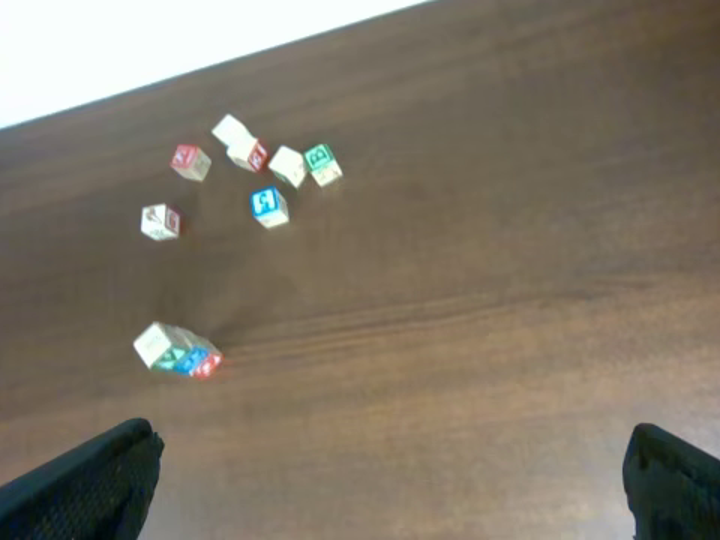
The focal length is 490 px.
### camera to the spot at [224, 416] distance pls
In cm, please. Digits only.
50.7

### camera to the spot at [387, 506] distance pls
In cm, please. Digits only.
43.8

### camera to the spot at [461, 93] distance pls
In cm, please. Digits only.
56.1

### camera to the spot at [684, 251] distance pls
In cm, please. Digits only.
44.0

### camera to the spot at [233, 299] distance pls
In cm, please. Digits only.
54.9

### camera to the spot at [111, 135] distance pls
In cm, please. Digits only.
68.2

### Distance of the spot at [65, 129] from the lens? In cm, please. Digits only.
71.0

